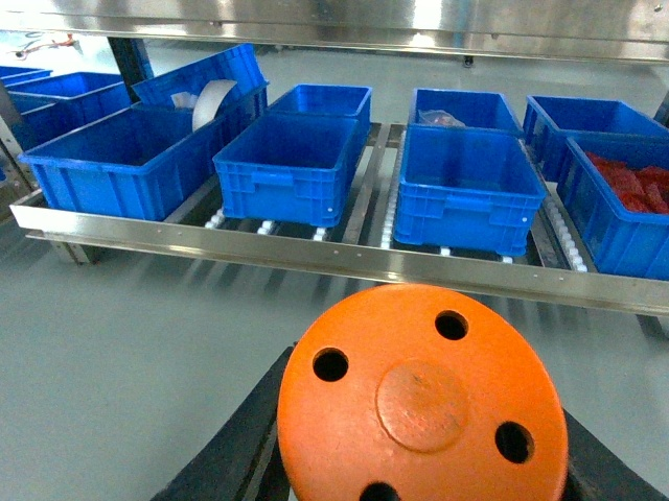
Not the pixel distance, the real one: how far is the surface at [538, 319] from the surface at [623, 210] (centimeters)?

48.5 centimeters

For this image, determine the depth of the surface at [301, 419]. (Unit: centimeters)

6.8 centimeters

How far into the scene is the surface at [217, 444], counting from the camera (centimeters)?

6.6 centimeters

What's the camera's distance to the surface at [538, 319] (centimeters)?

129.7 centimeters

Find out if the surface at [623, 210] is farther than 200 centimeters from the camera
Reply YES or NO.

NO

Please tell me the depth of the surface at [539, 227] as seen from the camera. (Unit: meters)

1.125 meters

